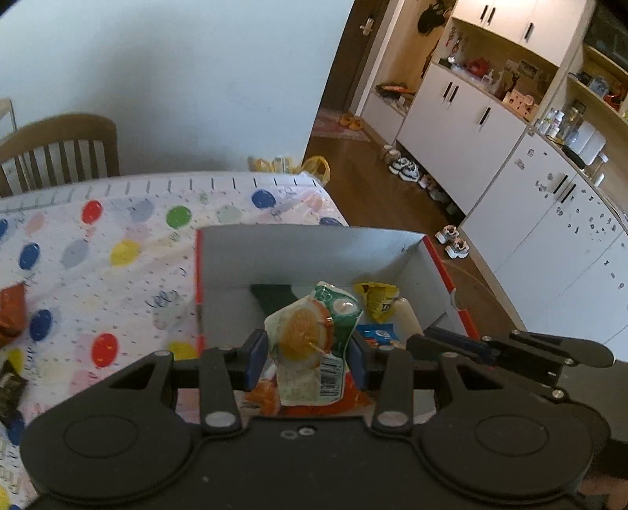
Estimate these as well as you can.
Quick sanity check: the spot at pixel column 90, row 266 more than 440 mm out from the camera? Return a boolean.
false
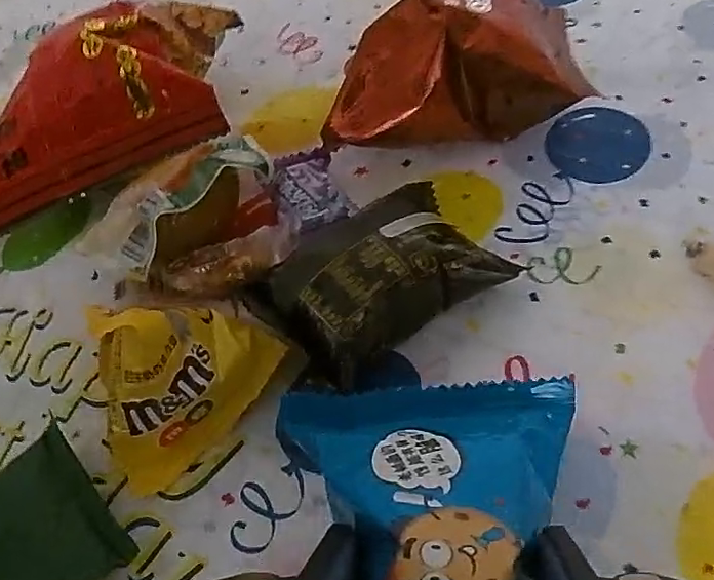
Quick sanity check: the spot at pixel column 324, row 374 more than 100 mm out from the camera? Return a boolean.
true
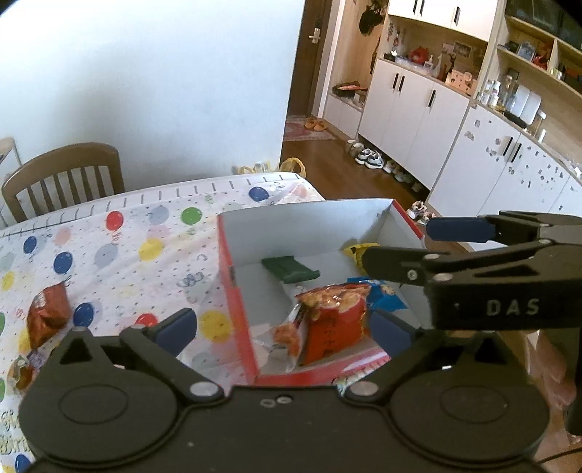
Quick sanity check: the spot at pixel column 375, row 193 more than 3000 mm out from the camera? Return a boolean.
false
